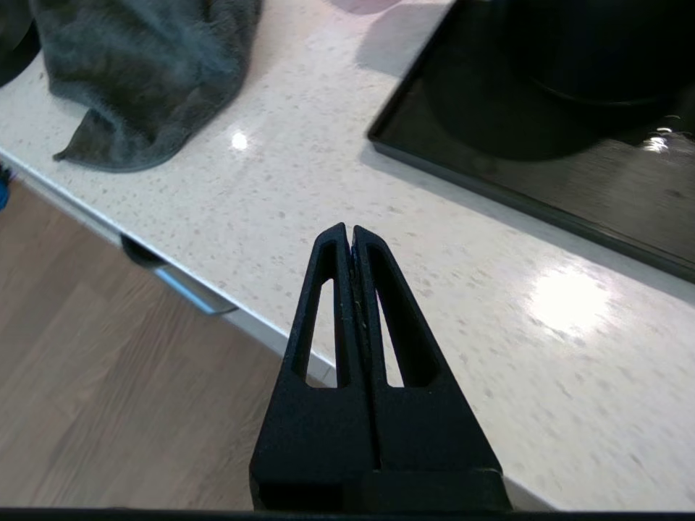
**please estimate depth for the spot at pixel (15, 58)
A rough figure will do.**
15 in.

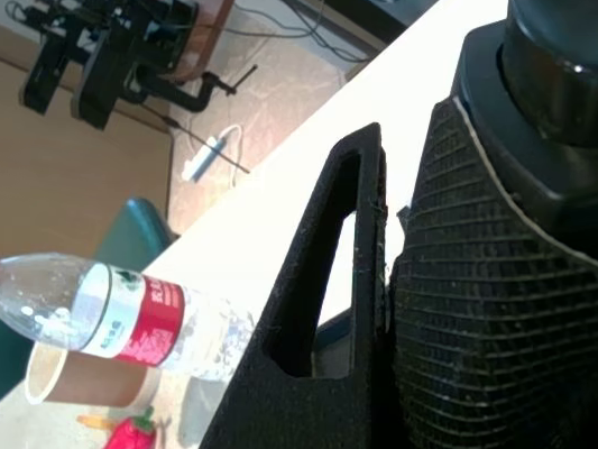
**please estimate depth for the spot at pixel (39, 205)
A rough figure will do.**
102 in.

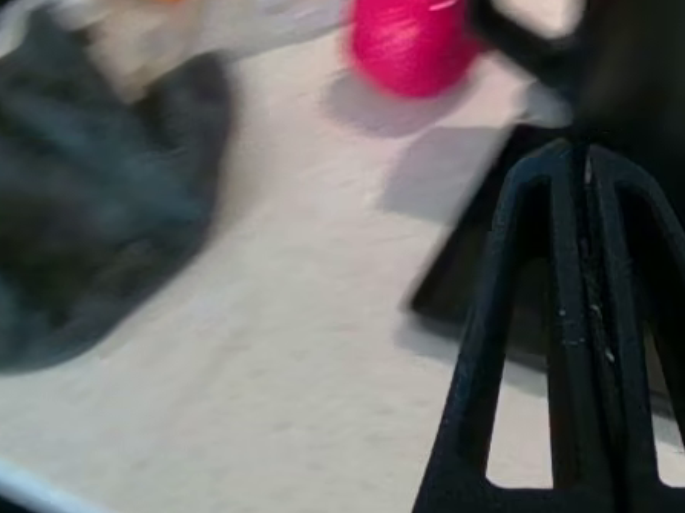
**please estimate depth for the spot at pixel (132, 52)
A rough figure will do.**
24 in.

